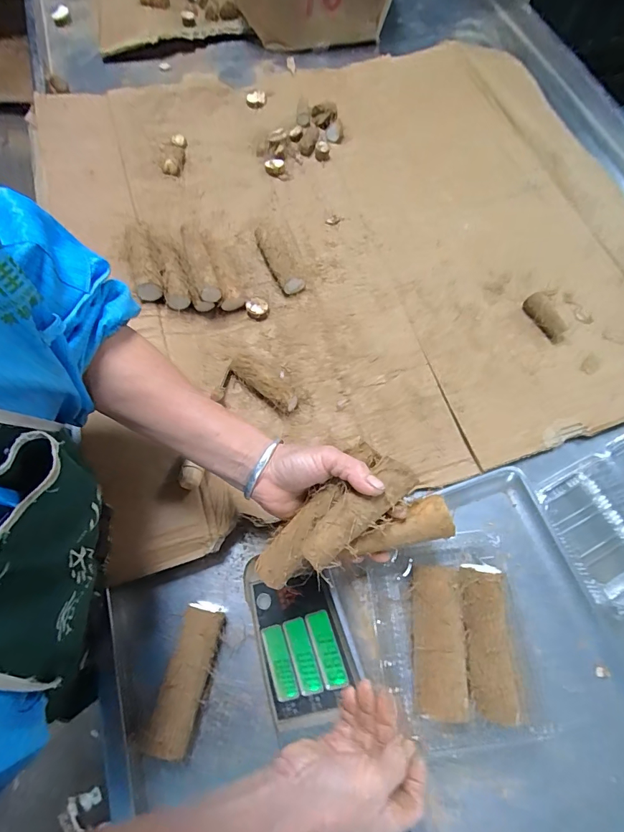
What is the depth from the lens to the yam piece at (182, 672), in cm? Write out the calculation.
Opposite edges: (213, 605), (159, 760)
Real size parallel to the image plane ≈ 18.0 cm
Apparent size = √((213 - 159)² + (760 - 605)²) = 164 px
Focal length ≈ 400 px
Distance = focal length · real size / apparent size = 400 · 18.0 / 164 = 43.9 cm
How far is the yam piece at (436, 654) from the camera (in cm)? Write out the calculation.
Opposite edges: (436, 565), (442, 722)
Real size parallel to the image plane ≈ 14.6 cm
Apparent size = √((442 - 436)² + (722 - 565)²) = 157 px
Distance = focal length · real size / apparent size = 400 · 14.6 / 157 = 37.2 cm
